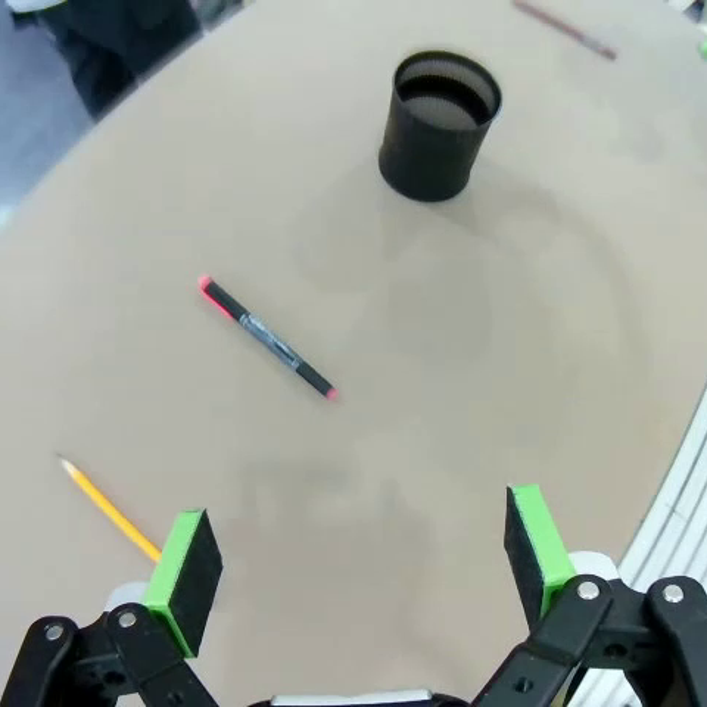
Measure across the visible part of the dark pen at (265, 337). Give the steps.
Physical size ≈ 14.1 cm
Edge pixels: (199, 279), (334, 397)
Size in pixels = √((334 - 199)² + (397 - 279)²) = 179 px
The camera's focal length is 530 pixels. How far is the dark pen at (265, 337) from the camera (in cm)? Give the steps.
Distance from the camera = focal length · physical size / size in pixels = 530 · 14.1 / 179 = 41.7 cm
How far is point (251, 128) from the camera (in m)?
0.448
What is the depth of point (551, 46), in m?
0.504
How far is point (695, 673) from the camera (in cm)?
6.7
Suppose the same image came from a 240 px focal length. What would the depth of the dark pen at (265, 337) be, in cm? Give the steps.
Distance from the camera = focal length · physical size / size in pixels = 240 · 14.1 / 179 = 18.9 cm
